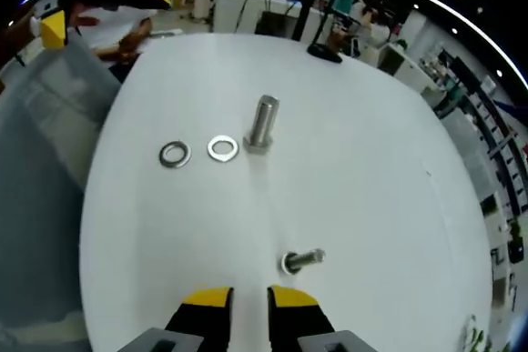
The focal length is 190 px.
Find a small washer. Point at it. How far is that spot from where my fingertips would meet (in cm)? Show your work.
Where the fingertips would meet: pixel (250, 290), depth ~ 12.5 cm
Small washer: pixel (221, 139), depth ~ 21.3 cm
Ahead = object depth - fingertip depth = 21.3 - 12.5 = 8.8 cm
Right of the fingertips ~ -3.0 cm
Down from the fingertips ~ -13.4 cm
Total distance = sqrt(ahead**2 + right**2 + down**2) = sqrt(8.8**2 + (-3.0)**2 + (-13.4)**2) = 16.3 cm
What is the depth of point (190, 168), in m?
0.194
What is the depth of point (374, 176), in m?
0.229
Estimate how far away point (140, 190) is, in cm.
17.7
